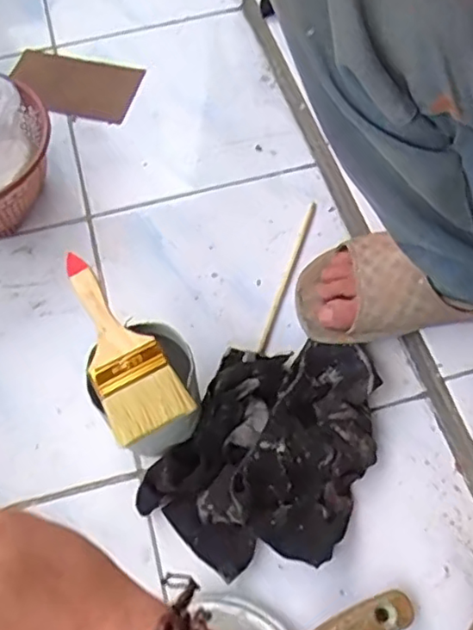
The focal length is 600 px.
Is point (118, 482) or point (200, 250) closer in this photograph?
point (118, 482)

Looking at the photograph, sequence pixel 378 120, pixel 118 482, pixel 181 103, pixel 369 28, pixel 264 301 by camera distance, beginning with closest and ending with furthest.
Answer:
pixel 369 28 < pixel 378 120 < pixel 118 482 < pixel 264 301 < pixel 181 103

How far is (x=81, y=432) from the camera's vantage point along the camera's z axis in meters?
0.587

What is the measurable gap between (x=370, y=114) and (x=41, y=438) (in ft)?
1.394

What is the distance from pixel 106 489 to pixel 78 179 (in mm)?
372

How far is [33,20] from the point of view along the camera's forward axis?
1.451 m

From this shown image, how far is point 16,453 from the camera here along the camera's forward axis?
57.6 cm

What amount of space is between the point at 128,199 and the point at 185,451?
0.318 meters

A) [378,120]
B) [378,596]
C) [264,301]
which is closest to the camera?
[378,120]

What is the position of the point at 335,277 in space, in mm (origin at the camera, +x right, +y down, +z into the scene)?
(98, -38, 604)

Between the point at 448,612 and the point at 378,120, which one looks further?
the point at 448,612

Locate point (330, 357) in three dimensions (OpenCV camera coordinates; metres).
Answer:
(0.092, 0.042, 0.601)

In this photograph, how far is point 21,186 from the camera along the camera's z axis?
596mm

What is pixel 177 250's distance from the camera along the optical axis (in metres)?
0.677

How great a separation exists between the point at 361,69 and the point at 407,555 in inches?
16.48

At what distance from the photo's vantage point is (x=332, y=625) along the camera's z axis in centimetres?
49.9

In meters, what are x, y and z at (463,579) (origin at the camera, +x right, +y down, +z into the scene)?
(0.191, 0.224, 0.530)

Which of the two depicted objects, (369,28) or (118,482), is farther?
(118,482)

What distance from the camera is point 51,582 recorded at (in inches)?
8.59

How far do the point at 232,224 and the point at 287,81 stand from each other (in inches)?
8.64

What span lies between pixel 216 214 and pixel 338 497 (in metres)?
0.336

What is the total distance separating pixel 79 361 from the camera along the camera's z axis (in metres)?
0.621

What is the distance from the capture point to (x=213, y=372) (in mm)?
610
